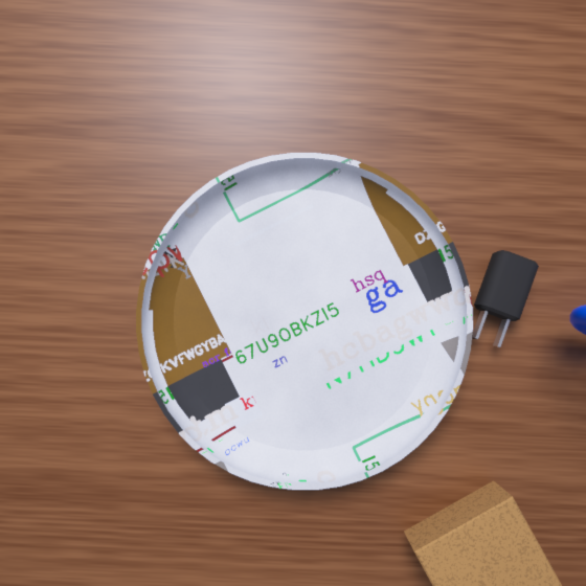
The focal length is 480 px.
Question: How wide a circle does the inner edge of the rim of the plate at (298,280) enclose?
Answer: 17.0 cm.

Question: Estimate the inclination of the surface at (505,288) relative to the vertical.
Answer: 90°.

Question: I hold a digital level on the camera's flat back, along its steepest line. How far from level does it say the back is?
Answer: 3°.

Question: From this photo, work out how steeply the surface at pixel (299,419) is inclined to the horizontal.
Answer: 0°.

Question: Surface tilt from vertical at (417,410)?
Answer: 55°.

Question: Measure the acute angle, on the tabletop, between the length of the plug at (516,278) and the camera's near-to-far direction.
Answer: 17°.

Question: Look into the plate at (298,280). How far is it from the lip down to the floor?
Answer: 1.4 cm.

